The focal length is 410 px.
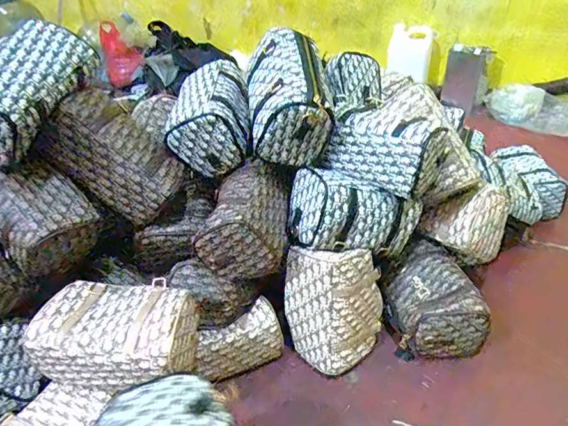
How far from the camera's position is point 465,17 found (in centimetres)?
199.0

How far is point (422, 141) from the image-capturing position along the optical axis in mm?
658

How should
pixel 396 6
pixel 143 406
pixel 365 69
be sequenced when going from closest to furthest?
pixel 143 406 → pixel 365 69 → pixel 396 6

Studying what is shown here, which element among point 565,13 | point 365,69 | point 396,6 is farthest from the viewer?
point 396,6

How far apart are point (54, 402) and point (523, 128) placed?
1.985 meters

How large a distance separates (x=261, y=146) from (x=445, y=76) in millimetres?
1711

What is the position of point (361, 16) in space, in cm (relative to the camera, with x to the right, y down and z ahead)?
(43.1, -109.7, 228.7)

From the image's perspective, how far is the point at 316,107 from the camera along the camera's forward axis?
66.0 centimetres

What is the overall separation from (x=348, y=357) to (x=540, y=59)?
189.7 centimetres

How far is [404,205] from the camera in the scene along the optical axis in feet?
2.459

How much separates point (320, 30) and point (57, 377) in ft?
7.700

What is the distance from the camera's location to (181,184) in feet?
2.563

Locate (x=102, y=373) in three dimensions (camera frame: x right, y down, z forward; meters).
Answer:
(-0.272, 0.240, 0.612)

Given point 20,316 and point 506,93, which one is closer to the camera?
point 20,316

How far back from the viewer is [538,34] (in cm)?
190.4

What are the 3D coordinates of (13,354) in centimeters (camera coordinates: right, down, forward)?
(-45.1, 23.5, 68.0)

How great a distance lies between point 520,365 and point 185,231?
2.341ft

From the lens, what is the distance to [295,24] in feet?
8.401

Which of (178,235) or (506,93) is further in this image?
(506,93)

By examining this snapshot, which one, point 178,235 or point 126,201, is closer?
point 126,201

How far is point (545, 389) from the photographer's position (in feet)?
2.521

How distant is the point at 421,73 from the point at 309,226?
175.1 centimetres

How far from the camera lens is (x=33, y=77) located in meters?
0.654
